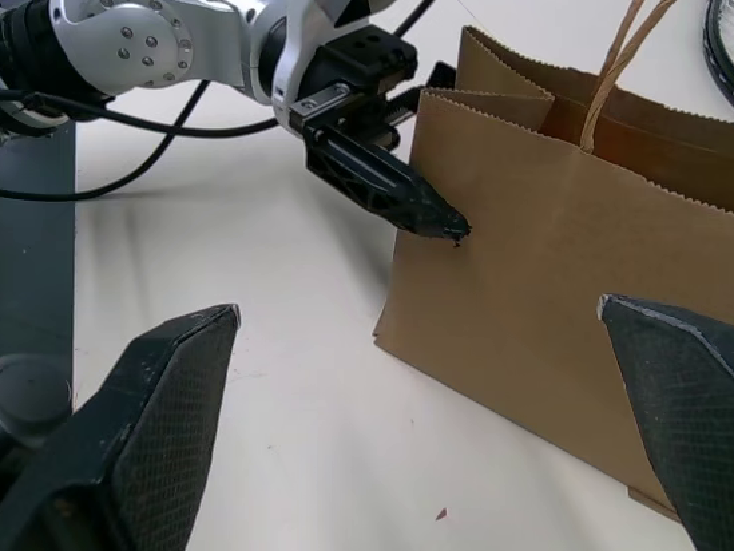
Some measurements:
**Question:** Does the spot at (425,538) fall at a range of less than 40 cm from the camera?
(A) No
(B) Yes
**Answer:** (B)

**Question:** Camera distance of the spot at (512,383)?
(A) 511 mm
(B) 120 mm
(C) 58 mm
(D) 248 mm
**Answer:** (D)

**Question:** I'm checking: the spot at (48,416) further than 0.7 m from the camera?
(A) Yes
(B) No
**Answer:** (B)

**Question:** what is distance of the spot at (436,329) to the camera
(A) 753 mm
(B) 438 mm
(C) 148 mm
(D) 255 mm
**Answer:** (D)

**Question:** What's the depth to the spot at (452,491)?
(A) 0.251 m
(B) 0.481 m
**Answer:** (A)

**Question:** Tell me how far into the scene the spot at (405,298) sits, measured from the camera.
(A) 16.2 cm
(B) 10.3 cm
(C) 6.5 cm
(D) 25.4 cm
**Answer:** (D)

